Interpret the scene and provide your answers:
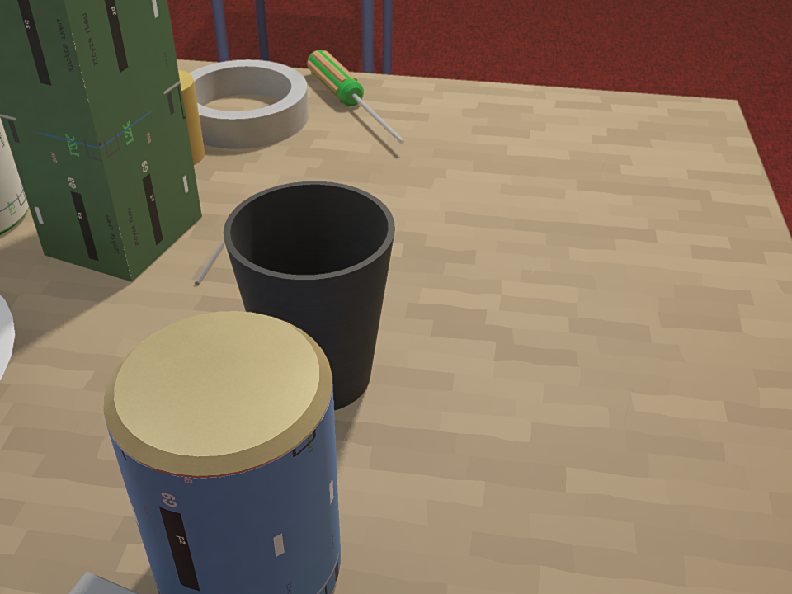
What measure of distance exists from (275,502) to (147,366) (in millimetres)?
62

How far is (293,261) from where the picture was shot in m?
0.41

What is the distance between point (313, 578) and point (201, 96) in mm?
445

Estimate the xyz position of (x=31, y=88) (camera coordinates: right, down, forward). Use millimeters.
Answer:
(-184, -105, 419)

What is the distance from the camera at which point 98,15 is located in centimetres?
40.0

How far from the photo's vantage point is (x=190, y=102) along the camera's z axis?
55.8cm

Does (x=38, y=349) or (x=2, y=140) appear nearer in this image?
(x=38, y=349)

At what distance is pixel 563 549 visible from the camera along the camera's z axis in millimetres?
350

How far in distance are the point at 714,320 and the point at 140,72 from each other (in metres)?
0.34

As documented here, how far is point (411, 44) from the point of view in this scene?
2.82 meters

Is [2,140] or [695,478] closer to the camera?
[695,478]

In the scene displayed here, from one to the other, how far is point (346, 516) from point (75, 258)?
0.794 feet

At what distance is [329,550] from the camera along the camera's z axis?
1.018 feet

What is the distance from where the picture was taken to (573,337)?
45.2cm

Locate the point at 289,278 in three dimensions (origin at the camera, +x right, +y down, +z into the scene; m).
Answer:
(-0.044, -0.008, 0.340)

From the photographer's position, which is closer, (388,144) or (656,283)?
(656,283)

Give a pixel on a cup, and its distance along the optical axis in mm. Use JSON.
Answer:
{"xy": [317, 246], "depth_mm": 413}

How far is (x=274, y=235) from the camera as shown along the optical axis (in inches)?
15.80
